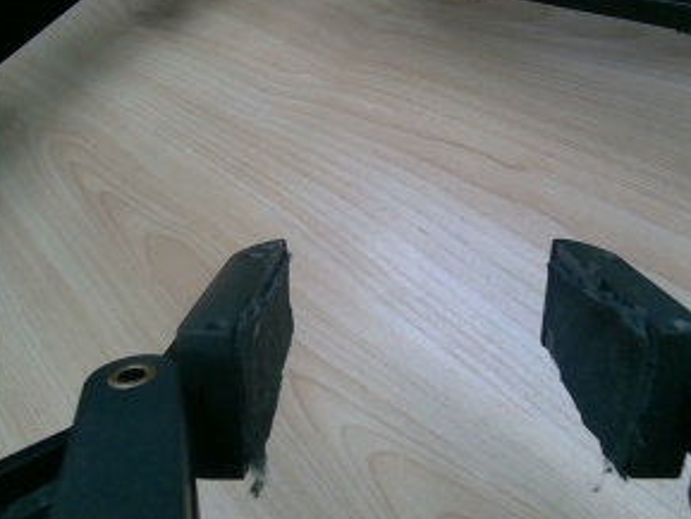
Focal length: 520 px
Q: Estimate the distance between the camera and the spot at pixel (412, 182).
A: 23.8 cm.
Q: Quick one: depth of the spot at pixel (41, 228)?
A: 32.4 cm.
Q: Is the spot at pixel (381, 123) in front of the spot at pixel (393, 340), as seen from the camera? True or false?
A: False.
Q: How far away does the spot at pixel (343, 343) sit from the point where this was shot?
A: 20.8 cm.
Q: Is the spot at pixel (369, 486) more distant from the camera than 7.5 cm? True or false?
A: True.
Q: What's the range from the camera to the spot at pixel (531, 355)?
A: 17.9 cm.
